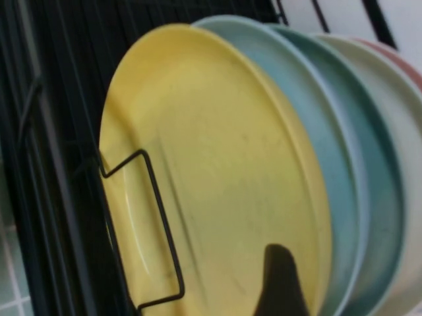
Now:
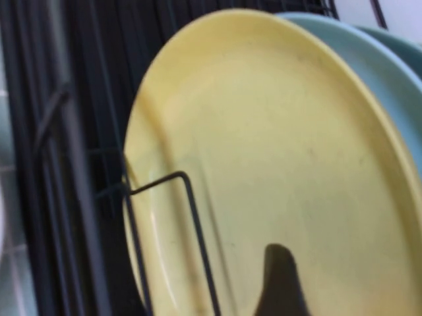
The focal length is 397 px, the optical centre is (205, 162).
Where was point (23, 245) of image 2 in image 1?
[13, 226]
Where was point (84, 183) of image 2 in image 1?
[57, 157]
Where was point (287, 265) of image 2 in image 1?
on the gripper
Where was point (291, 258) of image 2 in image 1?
on the gripper
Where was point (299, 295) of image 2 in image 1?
on the gripper
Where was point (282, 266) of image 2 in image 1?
on the gripper
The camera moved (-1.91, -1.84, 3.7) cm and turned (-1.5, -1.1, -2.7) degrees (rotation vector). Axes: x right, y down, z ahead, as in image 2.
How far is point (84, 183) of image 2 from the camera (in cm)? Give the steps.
Match in image 1: (57, 157)
Lens distortion: small
With the camera's turn undone = (57, 157) rotated by (1.5, 1.1, 2.7) degrees = (66, 140)
Parallax in y = 140 - 183 = -43 px
Pixels from centre = 140 - 162 = -22 px
Depth = (focal length * move down - pixels from centre * move ahead) / parallax = (397 * (-1.84) - (-22) * 3.7) / (-43) = (-730.48 - (-81.4)) / (-43) = -649.08 / (-43) = 15.1 cm
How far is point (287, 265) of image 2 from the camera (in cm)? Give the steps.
Match in image 1: it moves with the camera, so can't triangulate
Estimated depth: about 10.0 cm
